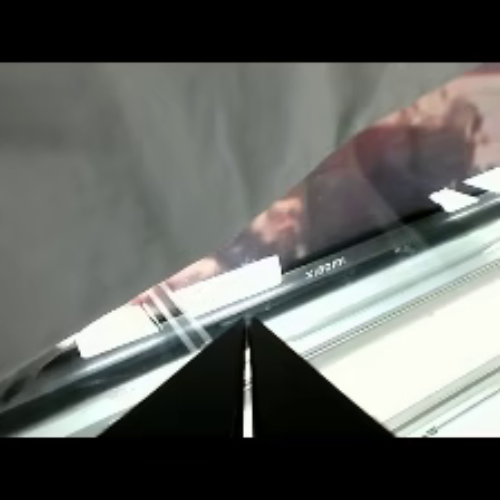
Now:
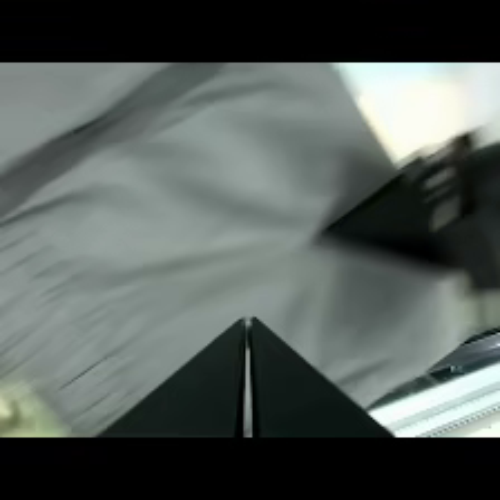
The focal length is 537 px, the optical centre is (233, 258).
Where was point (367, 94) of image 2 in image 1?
out of view
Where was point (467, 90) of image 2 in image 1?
out of view
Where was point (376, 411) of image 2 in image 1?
[306, 308]
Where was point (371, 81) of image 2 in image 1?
out of view
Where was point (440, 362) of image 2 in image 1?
[389, 244]
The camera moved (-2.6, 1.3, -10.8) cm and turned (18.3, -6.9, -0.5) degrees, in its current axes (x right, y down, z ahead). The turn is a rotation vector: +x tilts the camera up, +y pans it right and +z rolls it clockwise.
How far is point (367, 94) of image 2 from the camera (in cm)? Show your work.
Same point in image 1: out of view, so can't triangulate
Depth by eye ≈ 35.1 cm
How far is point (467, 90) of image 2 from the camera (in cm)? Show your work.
Same point in image 1: out of view, so can't triangulate
Depth by eye ≈ 37.8 cm
